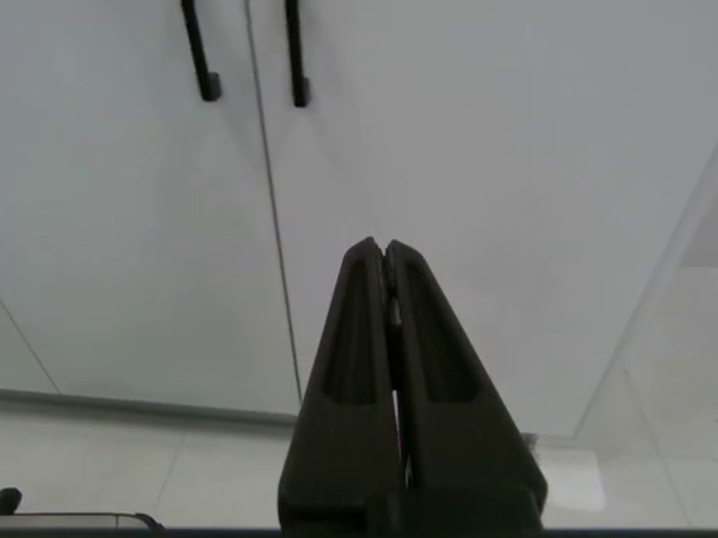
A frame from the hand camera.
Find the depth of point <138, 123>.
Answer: 440 mm
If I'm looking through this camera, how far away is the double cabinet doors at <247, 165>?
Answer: 461 mm
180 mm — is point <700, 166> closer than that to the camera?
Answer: No
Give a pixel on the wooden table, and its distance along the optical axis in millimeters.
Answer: I don't see any wooden table in this image.
